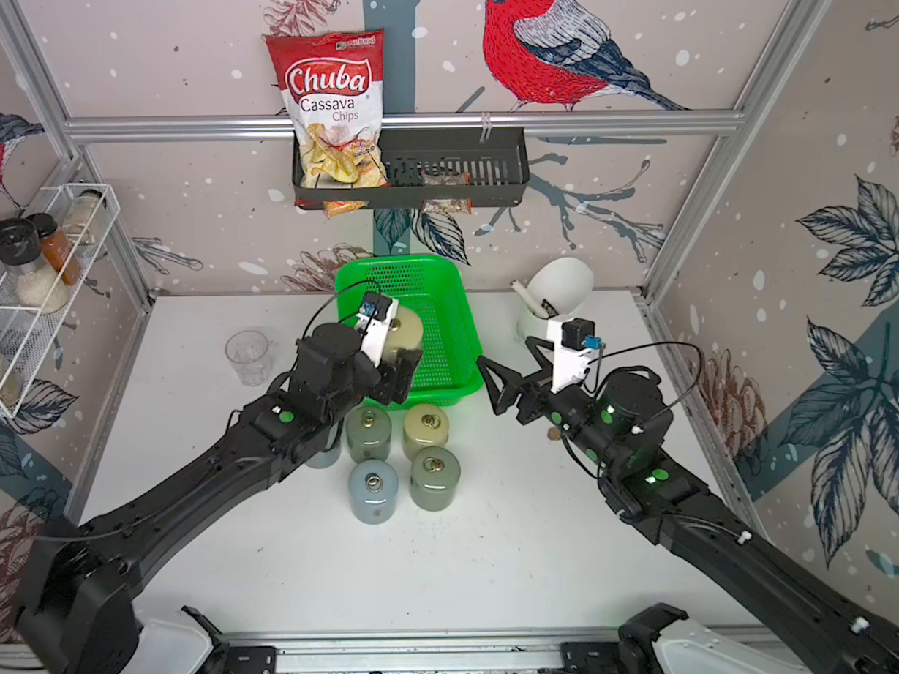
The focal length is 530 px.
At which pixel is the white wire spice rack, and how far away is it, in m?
(10, 326), 0.761 m
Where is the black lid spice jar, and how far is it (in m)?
(16, 241), 0.694 m
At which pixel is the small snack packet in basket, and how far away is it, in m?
(444, 204), 0.905 m
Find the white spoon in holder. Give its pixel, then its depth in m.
(516, 285), 1.040 m
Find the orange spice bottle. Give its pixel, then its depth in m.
(57, 248), 0.766 m
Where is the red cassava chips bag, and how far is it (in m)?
(334, 95), 0.834 m
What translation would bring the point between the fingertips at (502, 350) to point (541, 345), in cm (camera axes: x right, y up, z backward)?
5.5, 0.6, -0.1
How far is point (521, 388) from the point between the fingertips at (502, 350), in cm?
9.7
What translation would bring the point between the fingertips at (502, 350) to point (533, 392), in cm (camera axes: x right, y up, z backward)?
1.5, -4.9, 9.6
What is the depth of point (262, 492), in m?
0.555
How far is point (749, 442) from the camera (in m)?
0.964
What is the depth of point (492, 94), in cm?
94.6
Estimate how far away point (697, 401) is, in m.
1.097
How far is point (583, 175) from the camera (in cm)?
107.7
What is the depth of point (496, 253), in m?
1.216
